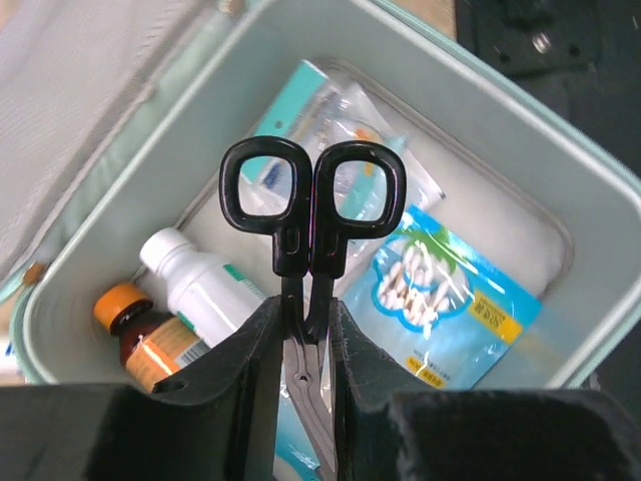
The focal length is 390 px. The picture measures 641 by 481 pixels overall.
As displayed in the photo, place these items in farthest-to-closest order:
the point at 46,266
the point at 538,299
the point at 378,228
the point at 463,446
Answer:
the point at 538,299 > the point at 46,266 > the point at 378,228 > the point at 463,446

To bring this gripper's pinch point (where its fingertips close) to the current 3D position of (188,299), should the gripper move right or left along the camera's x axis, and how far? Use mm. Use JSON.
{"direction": "left", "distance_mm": 70}

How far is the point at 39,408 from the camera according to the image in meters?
0.03

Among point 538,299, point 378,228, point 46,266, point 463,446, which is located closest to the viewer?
point 463,446

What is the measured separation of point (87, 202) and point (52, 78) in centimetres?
10.0

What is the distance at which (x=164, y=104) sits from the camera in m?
0.19

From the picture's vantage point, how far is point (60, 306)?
21.5cm

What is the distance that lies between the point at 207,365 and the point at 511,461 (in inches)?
2.73

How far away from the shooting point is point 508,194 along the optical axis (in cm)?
23.6

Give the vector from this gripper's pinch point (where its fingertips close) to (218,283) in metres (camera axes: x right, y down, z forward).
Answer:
(-0.053, -0.002, 0.074)

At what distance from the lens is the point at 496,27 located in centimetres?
24.8

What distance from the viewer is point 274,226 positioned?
131mm

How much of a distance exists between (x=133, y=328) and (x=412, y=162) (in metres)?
0.19

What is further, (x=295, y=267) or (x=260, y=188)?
(x=260, y=188)

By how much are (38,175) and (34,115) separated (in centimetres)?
5.6

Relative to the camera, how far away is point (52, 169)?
0.630 feet

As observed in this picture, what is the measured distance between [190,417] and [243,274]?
214mm

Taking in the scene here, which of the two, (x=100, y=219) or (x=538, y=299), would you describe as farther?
(x=538, y=299)

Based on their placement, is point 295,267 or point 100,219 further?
point 100,219

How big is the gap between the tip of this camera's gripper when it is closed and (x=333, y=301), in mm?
15

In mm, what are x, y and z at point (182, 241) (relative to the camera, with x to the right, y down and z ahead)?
(-89, -2, 240)

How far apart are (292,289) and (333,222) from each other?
2.8 cm

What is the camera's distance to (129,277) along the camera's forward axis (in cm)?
26.0

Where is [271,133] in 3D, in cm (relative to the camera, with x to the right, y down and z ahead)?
(-3.3, -6.6, 23.5)

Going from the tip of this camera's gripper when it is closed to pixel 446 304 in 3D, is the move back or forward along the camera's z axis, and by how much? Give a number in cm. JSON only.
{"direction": "forward", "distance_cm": 7.4}

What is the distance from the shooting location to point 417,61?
19.0 cm

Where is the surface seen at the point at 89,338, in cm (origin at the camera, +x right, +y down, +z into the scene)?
(-14.0, 5.6, 22.8)
